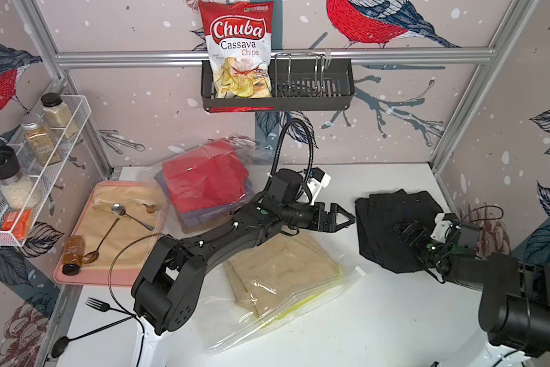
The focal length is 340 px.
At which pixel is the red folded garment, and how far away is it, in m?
(213, 175), 1.066 m
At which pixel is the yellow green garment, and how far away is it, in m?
(310, 296), 0.875 m
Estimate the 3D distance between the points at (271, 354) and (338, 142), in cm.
73.4
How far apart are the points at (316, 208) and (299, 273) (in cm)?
20.5
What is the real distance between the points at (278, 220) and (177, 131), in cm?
62.0
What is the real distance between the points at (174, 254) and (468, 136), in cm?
101.7
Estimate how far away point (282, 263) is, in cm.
87.5
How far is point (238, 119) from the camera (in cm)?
115.4
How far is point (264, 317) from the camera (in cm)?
81.7
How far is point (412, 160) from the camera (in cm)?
127.2
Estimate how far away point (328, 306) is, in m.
0.908
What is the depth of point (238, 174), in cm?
106.4
